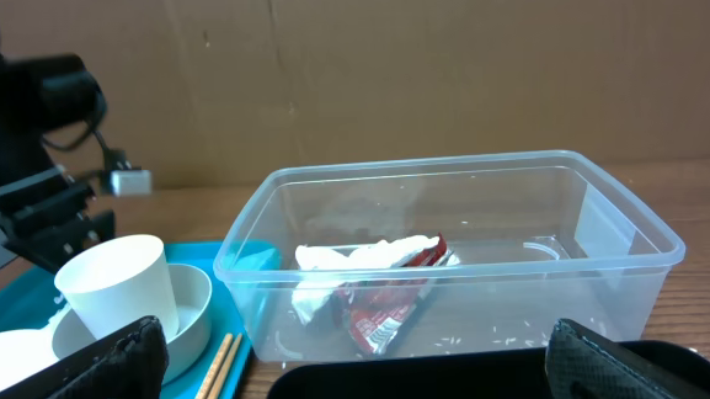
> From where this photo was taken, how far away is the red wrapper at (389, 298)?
about 27.9 centimetres
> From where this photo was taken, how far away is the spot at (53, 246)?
about 33.9 centimetres
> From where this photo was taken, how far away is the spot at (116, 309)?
about 29.3 centimetres
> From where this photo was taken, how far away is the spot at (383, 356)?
about 31.0 centimetres
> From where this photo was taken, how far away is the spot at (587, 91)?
about 54.6 centimetres
